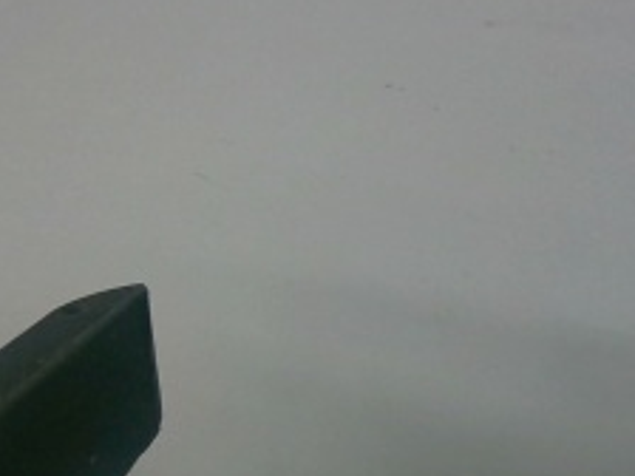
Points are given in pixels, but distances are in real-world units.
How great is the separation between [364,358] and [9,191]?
0.133m

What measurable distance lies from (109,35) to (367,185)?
0.139 metres

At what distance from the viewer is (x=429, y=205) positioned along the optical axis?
180 millimetres

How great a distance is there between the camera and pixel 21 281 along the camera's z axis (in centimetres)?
18.8

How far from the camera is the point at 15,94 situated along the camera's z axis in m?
0.247

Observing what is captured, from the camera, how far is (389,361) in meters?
0.151

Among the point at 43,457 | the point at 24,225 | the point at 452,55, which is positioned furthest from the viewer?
the point at 452,55

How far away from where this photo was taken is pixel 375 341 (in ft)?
0.508

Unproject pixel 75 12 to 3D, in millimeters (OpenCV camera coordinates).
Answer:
(-101, -95, 279)

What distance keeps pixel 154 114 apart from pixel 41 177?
0.139 feet

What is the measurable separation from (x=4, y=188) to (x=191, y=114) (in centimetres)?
6.4

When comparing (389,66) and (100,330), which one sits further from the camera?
(389,66)

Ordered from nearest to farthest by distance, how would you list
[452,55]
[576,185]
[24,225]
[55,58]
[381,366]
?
[381,366] → [576,185] → [24,225] → [452,55] → [55,58]

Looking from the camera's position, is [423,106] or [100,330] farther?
[423,106]

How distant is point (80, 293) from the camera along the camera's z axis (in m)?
0.181

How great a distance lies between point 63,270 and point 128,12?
13.5cm

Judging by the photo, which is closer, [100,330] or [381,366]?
[100,330]

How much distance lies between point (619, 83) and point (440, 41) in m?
0.067

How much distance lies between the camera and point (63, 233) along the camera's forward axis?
0.197 m

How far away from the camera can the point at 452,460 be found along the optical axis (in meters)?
0.133

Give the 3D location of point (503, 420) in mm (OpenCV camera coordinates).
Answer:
(43, 42, 136)

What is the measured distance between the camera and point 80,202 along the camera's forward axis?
205mm

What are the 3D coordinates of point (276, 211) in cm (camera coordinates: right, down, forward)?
(-1.1, -0.8, 18.9)
